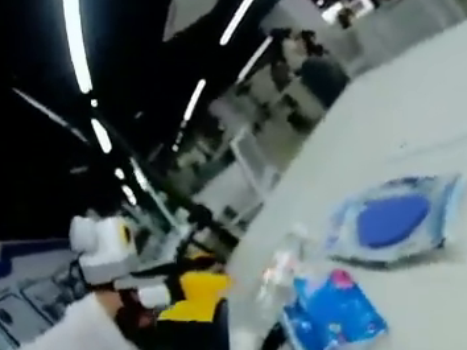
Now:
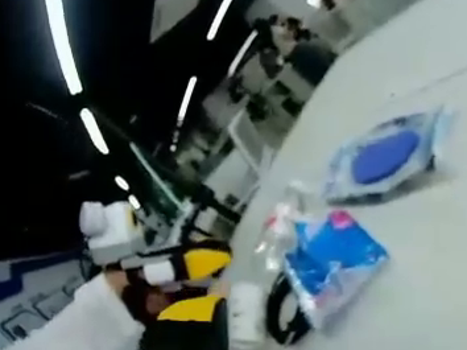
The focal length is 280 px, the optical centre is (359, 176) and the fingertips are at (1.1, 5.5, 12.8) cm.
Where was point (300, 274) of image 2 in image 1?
[297, 329]
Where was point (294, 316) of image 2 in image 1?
out of view
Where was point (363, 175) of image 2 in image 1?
[368, 237]
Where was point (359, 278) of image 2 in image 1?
out of view
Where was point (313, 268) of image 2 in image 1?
[311, 326]
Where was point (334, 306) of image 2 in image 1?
out of view
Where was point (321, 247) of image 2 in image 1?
[320, 307]
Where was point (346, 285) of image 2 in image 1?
out of view
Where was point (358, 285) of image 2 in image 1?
out of view
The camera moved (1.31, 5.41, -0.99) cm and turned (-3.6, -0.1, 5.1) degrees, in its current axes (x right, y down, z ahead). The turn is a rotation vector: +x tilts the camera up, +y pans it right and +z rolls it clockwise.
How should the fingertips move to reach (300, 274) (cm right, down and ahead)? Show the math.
In image 1: (297, 329)
Lens distortion: too large to triangulate
Depth ~ 30.4 cm
Right of the camera ~ -6.8 cm
Down from the camera ~ 11.2 cm
Offset = (right, down, depth) - fingertips = (-6.8, 11.2, 30.4) - (1.1, 5.5, 12.8) = (-7.9, 5.7, 17.6) cm
Between the fingers? no
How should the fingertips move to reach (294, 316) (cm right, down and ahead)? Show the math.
In image 1: out of view, so can't triangulate
Depth ~ 28.0 cm
Right of the camera ~ -7.2 cm
Down from the camera ~ 15.7 cm
Offset = (right, down, depth) - fingertips = (-7.2, 15.7, 28.0) - (1.1, 5.5, 12.8) = (-8.3, 10.2, 15.2) cm
Between the fingers? no
